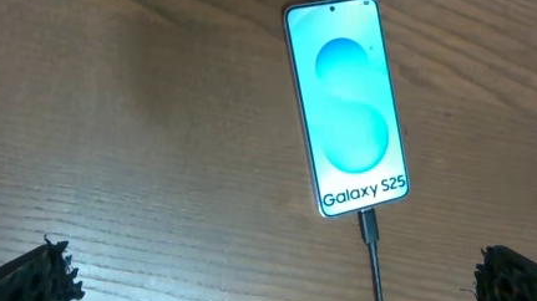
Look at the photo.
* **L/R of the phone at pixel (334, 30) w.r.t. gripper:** right
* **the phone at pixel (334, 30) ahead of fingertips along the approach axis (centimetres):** 21
